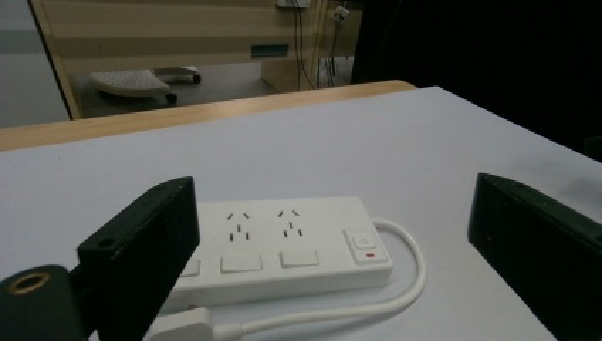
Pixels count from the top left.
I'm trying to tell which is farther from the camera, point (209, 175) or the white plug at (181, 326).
Point (209, 175)
